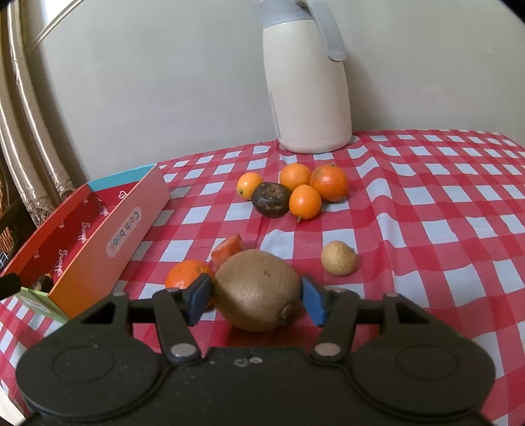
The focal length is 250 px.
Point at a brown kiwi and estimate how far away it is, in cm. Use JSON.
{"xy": [256, 289], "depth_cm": 12.1}
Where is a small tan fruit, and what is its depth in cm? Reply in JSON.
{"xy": [338, 258], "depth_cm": 16.2}
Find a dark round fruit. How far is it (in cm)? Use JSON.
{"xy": [270, 199], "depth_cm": 24.2}
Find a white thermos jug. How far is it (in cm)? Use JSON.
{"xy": [303, 46], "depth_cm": 26.3}
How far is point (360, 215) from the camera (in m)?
0.223
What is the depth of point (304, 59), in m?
0.274
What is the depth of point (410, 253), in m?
0.167
